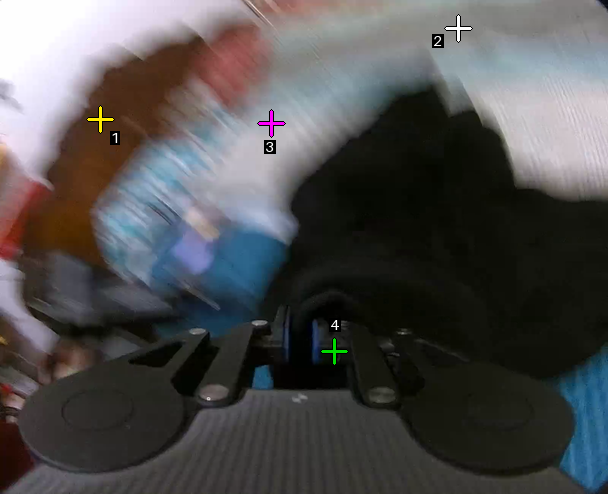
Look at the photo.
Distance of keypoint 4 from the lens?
About 8.5 cm from the camera.
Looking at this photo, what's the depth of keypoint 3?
Somewhere near 62.2 cm.
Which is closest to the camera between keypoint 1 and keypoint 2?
That would be keypoint 2.
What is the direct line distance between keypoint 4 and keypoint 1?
Straight line: 113.6 cm.
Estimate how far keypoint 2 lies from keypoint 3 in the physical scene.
Looks like 46.7 cm.
